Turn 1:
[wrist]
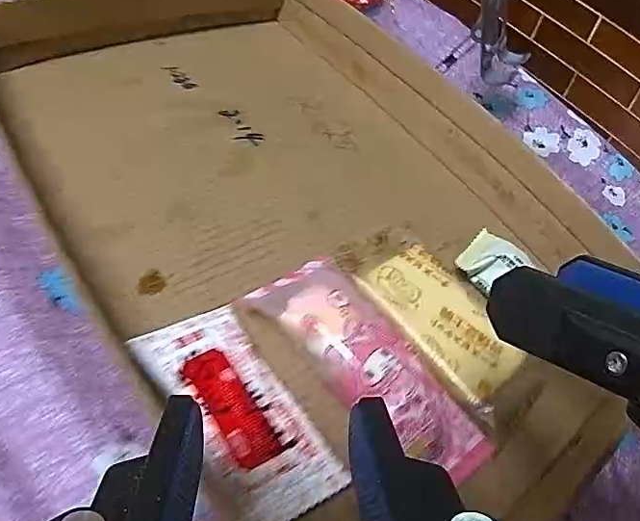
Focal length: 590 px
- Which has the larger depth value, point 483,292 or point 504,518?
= point 483,292
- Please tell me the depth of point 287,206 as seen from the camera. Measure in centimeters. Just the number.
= 24.5
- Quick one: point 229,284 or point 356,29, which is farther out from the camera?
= point 356,29
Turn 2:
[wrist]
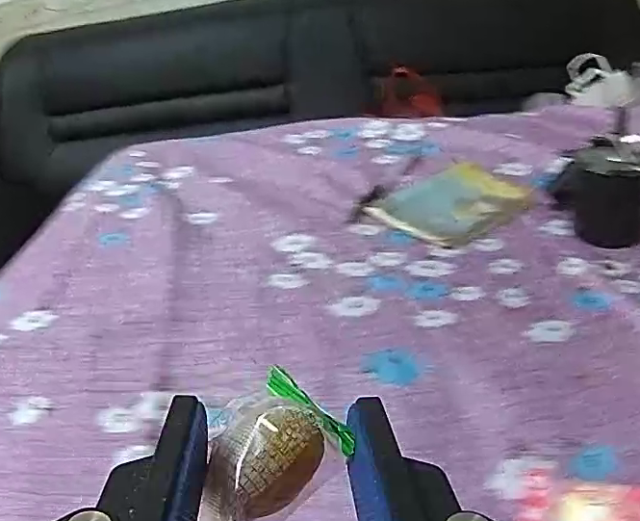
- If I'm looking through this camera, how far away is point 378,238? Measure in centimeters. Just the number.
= 40.6
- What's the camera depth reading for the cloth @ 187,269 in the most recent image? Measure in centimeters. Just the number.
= 38.2
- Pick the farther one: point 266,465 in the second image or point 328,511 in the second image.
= point 328,511 in the second image
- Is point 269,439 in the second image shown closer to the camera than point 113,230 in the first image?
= yes
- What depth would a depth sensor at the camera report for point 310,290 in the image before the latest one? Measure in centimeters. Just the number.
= 19.8
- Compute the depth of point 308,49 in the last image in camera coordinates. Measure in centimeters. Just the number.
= 133.5
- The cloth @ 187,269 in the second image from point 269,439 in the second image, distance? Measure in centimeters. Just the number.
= 28.1
